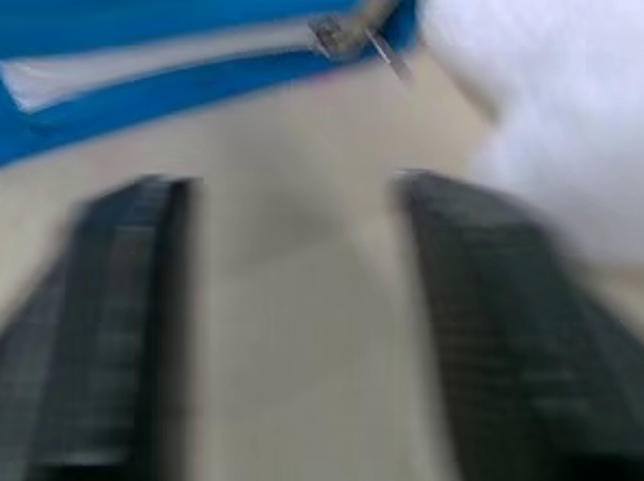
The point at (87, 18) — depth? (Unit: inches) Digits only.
5.4
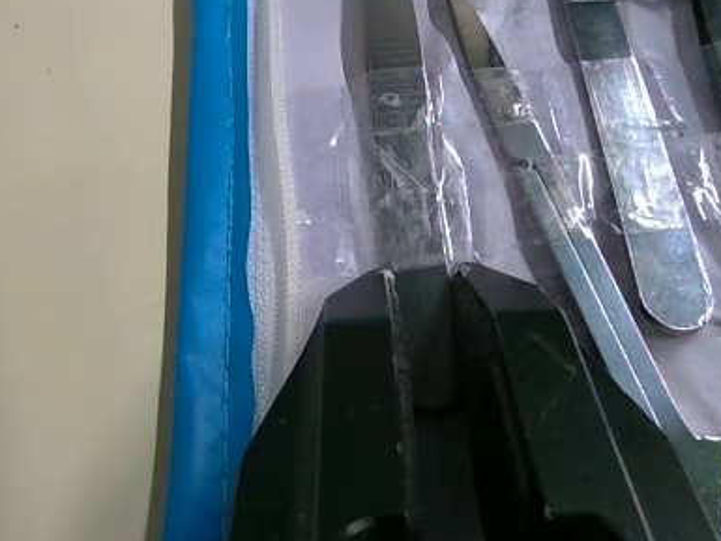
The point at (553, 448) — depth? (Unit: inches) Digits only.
2.5
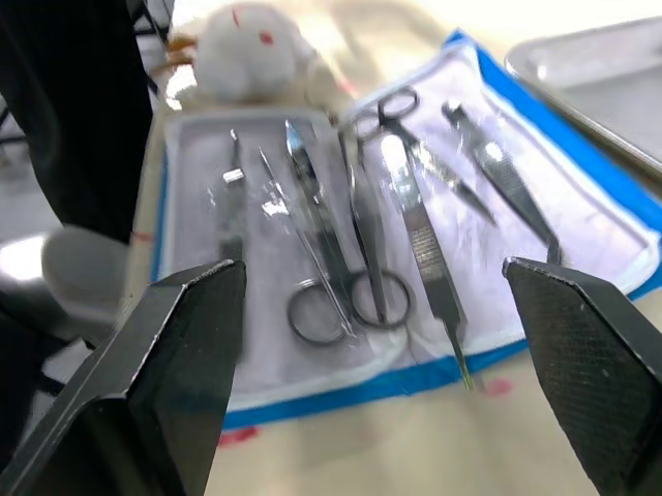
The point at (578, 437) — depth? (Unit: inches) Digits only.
2.8
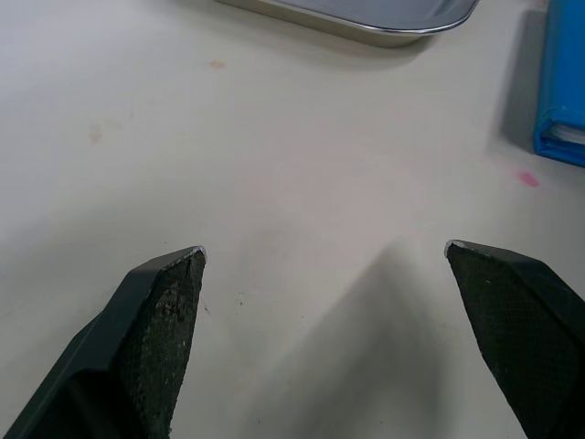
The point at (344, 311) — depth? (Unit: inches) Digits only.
4.7
